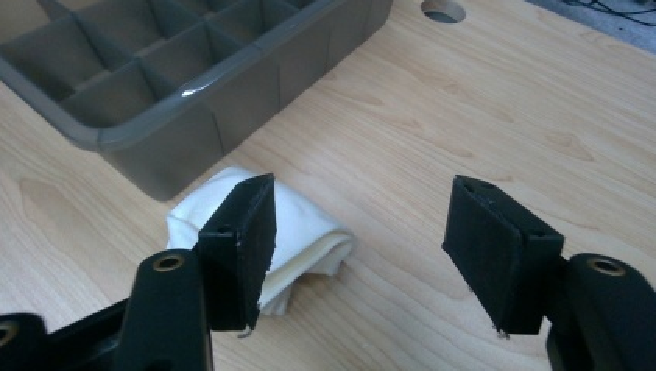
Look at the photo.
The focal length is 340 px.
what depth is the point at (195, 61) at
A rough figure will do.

0.26 m

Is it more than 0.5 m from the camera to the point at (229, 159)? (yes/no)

no

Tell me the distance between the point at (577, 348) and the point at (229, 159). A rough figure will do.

0.23 m

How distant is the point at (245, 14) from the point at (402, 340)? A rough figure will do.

0.27 m

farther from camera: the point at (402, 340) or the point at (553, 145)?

the point at (553, 145)

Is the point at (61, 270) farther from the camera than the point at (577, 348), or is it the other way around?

the point at (61, 270)

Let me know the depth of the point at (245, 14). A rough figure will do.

0.28 m

